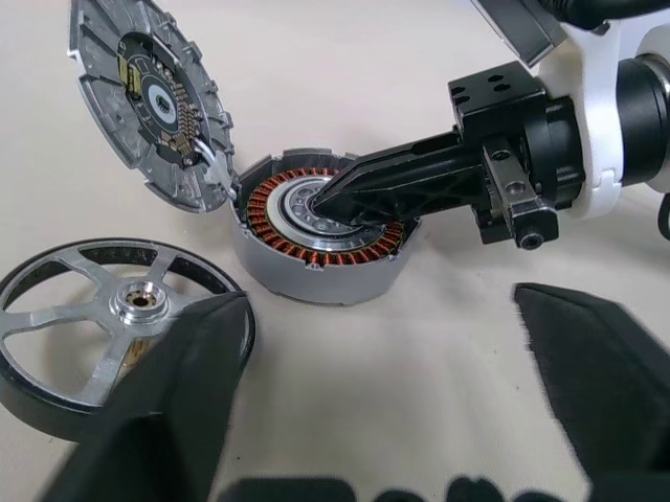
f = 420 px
Estimate depth: the spoked rotor at column 106, row 313. Measure in mm.
Answer:
Estimated at 128 mm.
Give the 3D distance separating pixel column 498, row 137 and the spoked rotor at column 106, row 313. Measure in mm.
Answer:
I get 145 mm.
Taking 50 mm as the threshold, is pixel column 590, row 364 beyond it from the camera?
Answer:
yes
Which of pixel column 47, row 221 and pixel column 397, row 411 is at the front, depth-wise?
Answer:
Pixel column 397, row 411 is in front.
From the camera, how far is pixel column 498, row 137, in mm?
Answer:
Maybe 149 mm.
